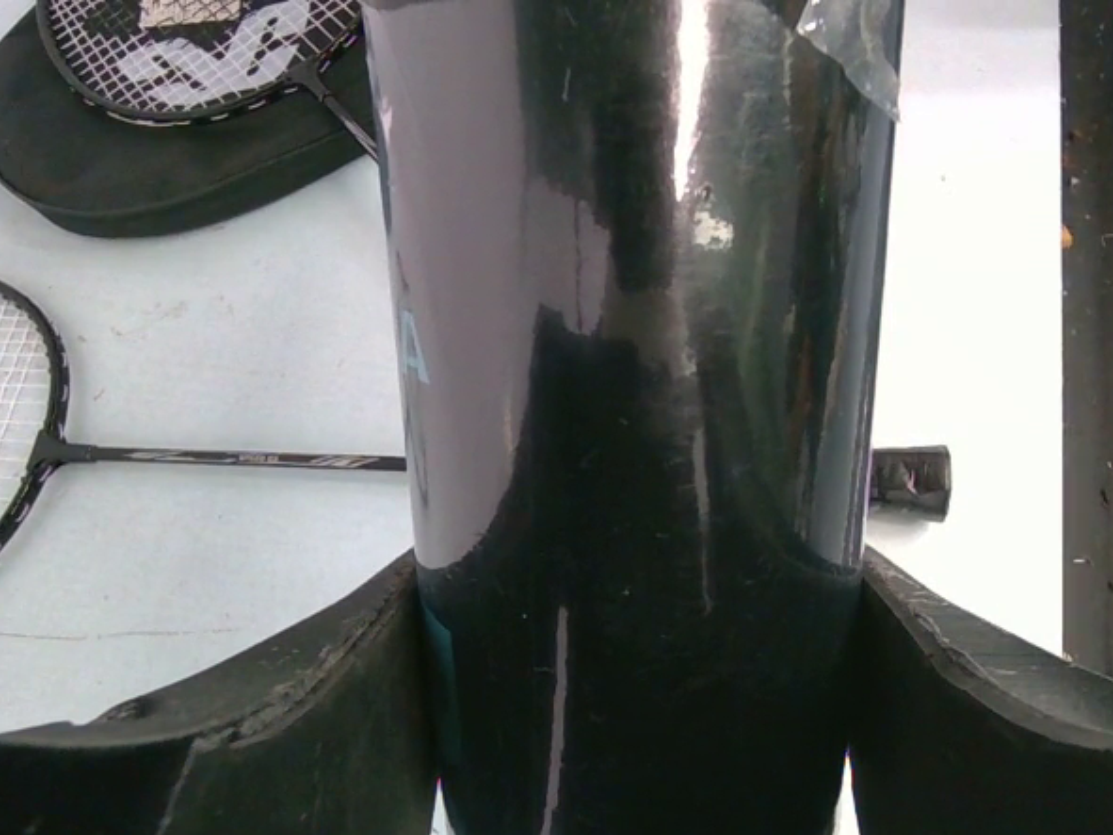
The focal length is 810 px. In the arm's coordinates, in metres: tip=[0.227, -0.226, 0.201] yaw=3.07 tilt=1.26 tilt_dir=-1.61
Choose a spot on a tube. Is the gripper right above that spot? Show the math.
Tube: pixel (626, 283)
Where the gripper would land: (647, 551)
Offset right in the image: about 0.007 m (as if seen from straight overhead; perspective puts the point's pixel left of the landing spot)
Offset up in the image: about 0.008 m
Image right, in the arm's axes = (cos(yaw), sin(yaw)) = (cos(3.07), sin(3.07)) = (-0.997, 0.072)
Image up, in the arm's axes = (-sin(yaw), cos(yaw)) = (-0.072, -0.997)
Move = offset right * image right + offset up * image up = 0.007 * (-0.997, 0.072) + 0.008 * (-0.072, -0.997) = (-0.008, -0.007) m
New position = tip + move = (0.227, -0.226) + (-0.008, -0.007) = (0.219, -0.233) m
Distance to move = sqrt((-0.008)^2 + (-0.007)^2) = 0.011 m
Lined up (within 0.02 m)? 0.011 < 0.02, so yes
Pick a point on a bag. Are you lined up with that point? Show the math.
Bag: pixel (138, 180)
Where the gripper would land: (647, 551)
Offset right in the image: about -0.288 m
Offset up in the image: about 0.251 m
Image right, in the arm's axes = (cos(yaw), sin(yaw)) = (cos(3.07), sin(3.07)) = (-0.997, 0.072)
Image up, in the arm's axes = (-sin(yaw), cos(yaw)) = (-0.072, -0.997)
Move = offset right * image right + offset up * image up = -0.288 * (-0.997, 0.072) + 0.251 * (-0.072, -0.997) = (0.269, -0.271) m
New position = tip + move = (0.227, -0.226) + (0.269, -0.271) = (0.496, -0.497) m
Distance to move = sqrt(0.269^2 + (-0.271)^2) = 0.382 m
Lined up (within 0.02 m)? 0.382 >= 0.02, so no
